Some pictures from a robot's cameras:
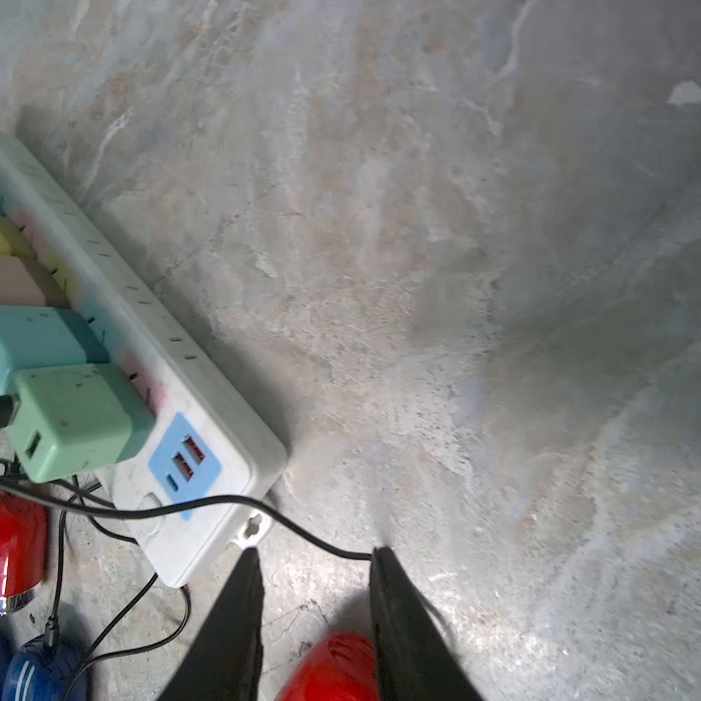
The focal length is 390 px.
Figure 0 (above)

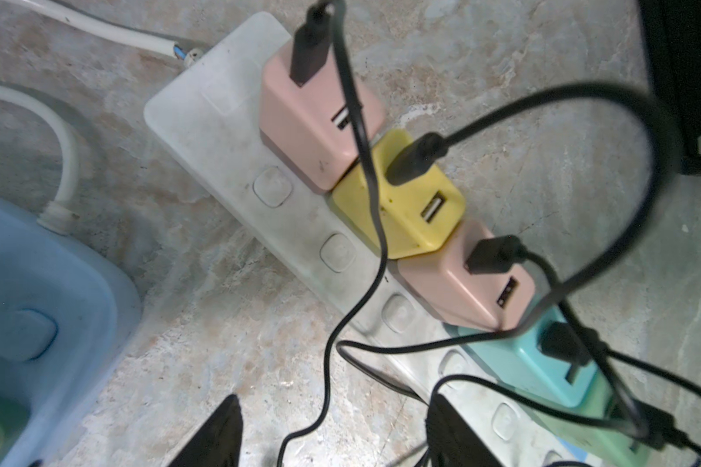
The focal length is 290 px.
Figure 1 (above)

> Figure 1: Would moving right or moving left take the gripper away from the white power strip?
right
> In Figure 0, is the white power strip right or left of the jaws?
left
